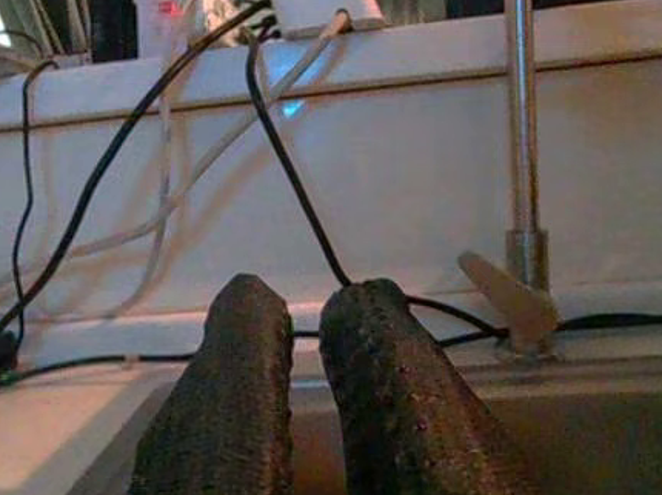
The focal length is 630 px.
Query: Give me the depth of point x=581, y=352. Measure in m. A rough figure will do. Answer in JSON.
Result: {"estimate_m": 0.44}
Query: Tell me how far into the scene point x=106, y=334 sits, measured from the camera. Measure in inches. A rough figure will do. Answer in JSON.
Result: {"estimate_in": 19}
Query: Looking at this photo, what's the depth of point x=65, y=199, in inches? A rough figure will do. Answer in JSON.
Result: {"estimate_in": 18}
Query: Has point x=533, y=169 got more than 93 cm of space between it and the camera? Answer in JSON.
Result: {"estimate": false}
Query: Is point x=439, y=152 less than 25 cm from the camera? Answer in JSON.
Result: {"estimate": false}
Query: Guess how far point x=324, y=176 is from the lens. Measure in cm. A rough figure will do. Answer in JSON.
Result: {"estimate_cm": 46}
